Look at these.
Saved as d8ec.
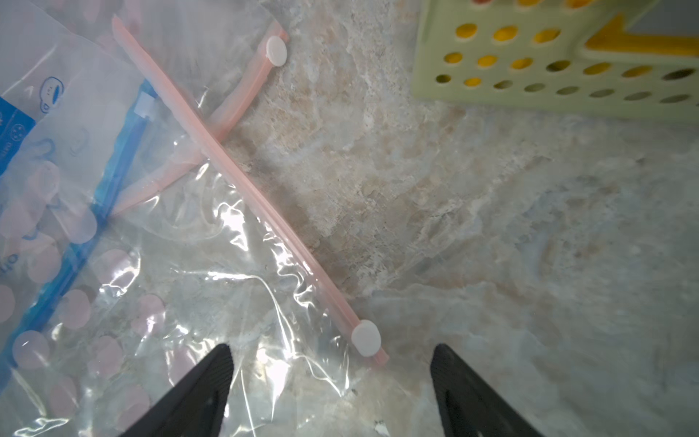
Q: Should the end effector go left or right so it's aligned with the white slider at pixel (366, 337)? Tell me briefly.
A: Right, judging by the image.
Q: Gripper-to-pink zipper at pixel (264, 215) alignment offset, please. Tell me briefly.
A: Translate 42 mm to the left and 25 mm up.
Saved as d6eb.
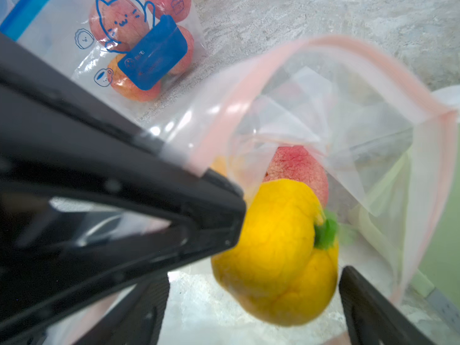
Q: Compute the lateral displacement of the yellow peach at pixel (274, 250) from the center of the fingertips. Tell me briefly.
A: Close to 6 mm to the right.
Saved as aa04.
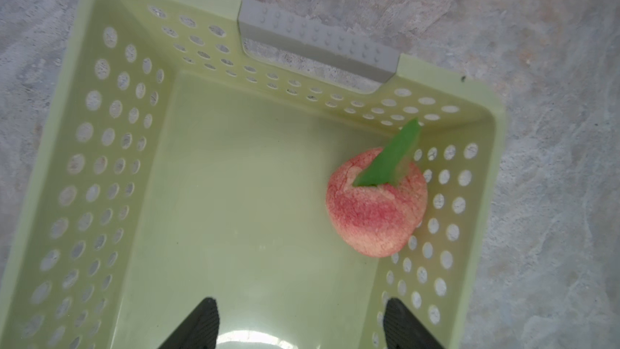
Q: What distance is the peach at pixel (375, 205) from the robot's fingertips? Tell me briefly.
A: That's about 76 mm.
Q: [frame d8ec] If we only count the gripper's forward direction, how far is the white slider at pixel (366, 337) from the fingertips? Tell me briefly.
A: Close to 35 mm.
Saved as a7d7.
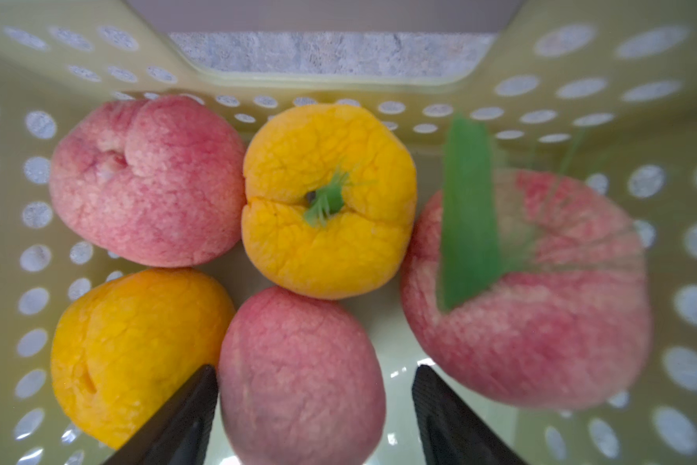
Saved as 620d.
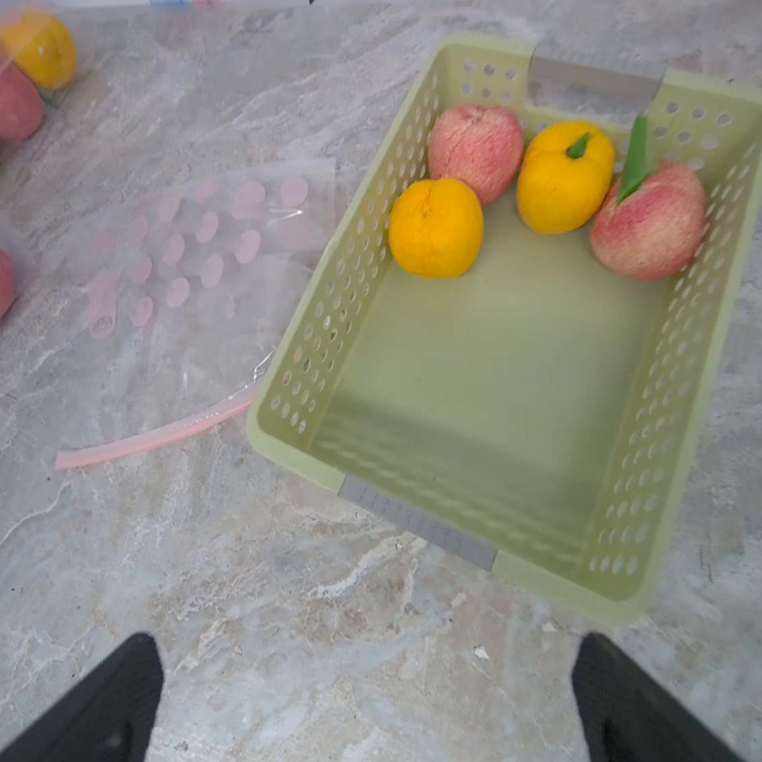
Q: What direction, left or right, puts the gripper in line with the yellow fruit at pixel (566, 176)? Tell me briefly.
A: For the yellow fruit at pixel (566, 176), it's right.
